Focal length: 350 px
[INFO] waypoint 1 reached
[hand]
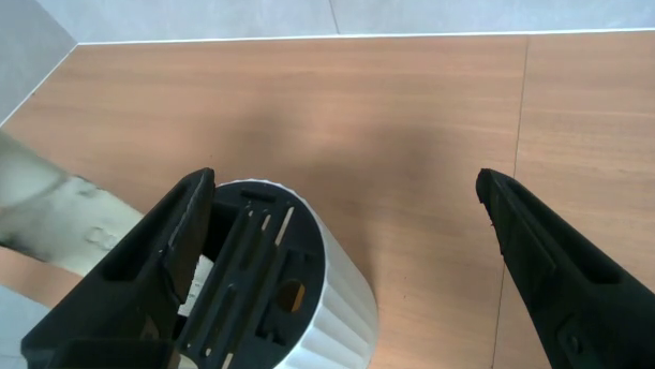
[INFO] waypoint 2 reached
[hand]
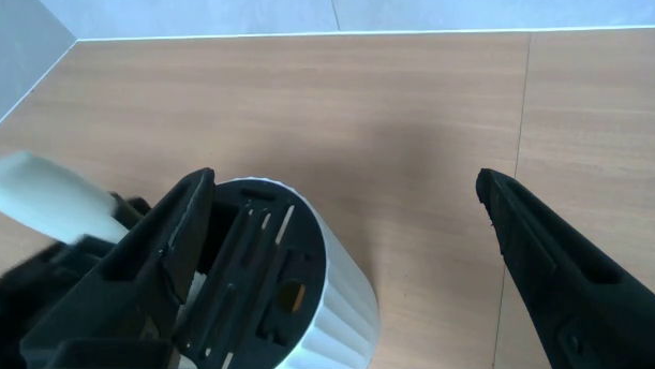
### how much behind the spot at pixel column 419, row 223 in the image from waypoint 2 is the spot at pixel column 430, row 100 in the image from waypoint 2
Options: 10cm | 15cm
10cm

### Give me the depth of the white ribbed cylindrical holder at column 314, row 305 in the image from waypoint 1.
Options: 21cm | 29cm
21cm

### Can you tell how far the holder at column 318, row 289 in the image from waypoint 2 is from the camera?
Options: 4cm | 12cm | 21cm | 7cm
21cm

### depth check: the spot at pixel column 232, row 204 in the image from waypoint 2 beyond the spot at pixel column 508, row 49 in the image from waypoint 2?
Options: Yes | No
No

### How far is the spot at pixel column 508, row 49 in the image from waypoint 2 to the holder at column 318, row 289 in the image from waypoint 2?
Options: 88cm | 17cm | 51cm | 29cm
51cm

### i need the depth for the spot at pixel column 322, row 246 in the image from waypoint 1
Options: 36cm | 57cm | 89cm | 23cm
23cm

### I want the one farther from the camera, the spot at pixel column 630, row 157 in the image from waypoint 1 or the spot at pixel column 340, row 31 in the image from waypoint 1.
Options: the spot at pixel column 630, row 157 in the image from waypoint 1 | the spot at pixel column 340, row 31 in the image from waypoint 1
the spot at pixel column 340, row 31 in the image from waypoint 1

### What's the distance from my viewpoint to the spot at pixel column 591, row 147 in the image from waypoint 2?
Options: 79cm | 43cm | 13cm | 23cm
43cm

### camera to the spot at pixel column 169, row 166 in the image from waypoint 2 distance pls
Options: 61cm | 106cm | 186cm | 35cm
61cm

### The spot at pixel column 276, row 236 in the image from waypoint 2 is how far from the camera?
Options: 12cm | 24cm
24cm

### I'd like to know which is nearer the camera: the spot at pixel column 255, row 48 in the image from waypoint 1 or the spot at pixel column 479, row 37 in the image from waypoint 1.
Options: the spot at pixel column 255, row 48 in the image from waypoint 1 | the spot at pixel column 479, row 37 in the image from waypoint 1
the spot at pixel column 479, row 37 in the image from waypoint 1

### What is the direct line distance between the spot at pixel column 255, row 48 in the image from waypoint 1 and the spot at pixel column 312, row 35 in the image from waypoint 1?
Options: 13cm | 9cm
13cm

